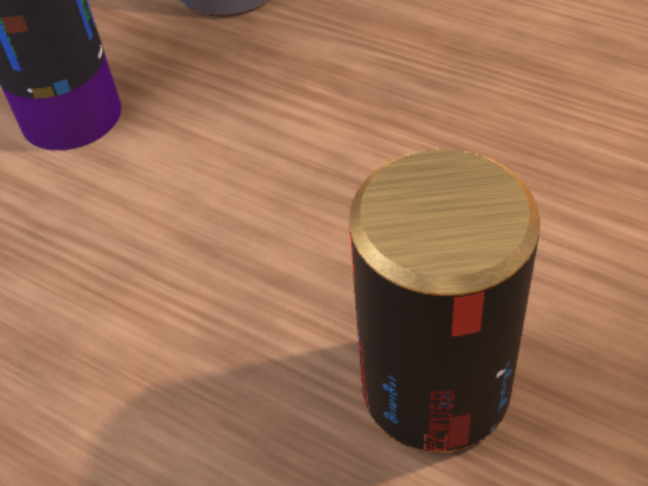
<question>What is the Euclidean distance between the can at (441,294) and point (378,72)? [millimetres] Answer in a sentence.</question>
<answer>That's roughly 278 mm.</answer>
<question>Looking at this photo, what's the depth of the can at (441,294)? [millimetres] Answer in a sentence.</question>
<answer>Its depth is about 289 mm.</answer>
<question>What's the depth to point (335,158)? [millimetres] Tell me briefly.</question>
<answer>Roughly 495 mm.</answer>
<question>How far does the camera sit from point (378,72)? [millimetres] Tell me briefly.</question>
<answer>Depth: 539 mm.</answer>
<question>In terms of depth, which comes first from the camera: point (483,202) or point (356,164)? Answer in a sentence.</question>
<answer>The nearer one is point (483,202).</answer>
<question>Point (356,164) and point (483,202): distance? [millimetres] Tell me briefly.</question>
<answer>Somewhere around 191 mm.</answer>
